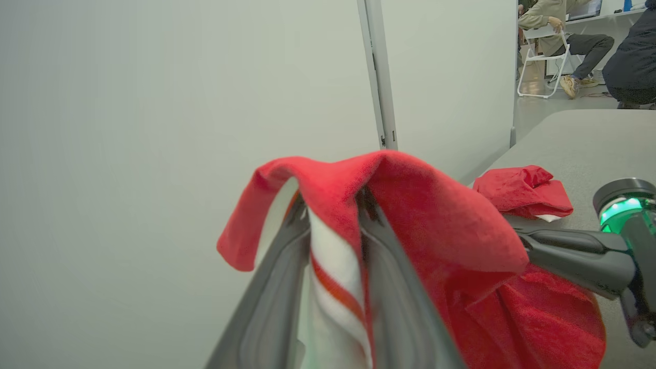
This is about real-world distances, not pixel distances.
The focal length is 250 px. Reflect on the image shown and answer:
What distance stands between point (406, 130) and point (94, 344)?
0.931 meters

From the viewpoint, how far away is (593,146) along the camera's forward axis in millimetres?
690

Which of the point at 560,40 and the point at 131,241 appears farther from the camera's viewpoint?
the point at 560,40

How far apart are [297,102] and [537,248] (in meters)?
0.524

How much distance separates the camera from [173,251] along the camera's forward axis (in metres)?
0.496

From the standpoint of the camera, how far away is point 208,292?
556 millimetres

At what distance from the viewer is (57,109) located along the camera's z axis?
13.48 inches

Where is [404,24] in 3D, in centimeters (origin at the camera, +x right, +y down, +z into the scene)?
(22.7, -47.3, 71.5)

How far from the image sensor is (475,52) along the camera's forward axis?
0.963 meters

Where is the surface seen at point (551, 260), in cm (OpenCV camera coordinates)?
(14.1, 4.8, 15.4)

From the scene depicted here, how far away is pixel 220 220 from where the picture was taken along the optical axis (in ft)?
1.764

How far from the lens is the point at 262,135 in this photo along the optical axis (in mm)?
548

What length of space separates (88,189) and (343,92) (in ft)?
1.857

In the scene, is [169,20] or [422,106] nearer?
[169,20]

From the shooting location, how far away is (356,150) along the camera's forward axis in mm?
710

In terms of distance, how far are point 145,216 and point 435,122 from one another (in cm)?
90.9

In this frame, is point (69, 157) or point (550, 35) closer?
point (69, 157)

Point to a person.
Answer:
(588, 47)
